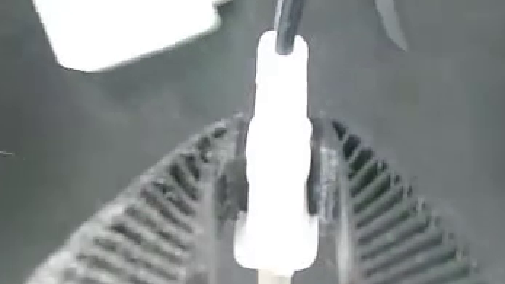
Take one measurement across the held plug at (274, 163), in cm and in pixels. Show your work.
Real size ≈ 1.4 cm
Edges: (245, 160), (319, 169)
Apparent size = √((319 − 245)² + (169 − 160)²) = 75 px
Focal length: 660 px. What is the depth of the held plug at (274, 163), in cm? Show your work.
Depth = focal length × real size / apparent size = 660 × 1.4 / 75 = 12.3 cm
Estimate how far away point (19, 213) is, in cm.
23.9
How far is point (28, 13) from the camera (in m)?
0.238
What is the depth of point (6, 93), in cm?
23.9
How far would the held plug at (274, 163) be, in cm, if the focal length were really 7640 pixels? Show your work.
Depth = focal length × real size / apparent size = 7640 × 1.4 / 75 = 142.6 cm
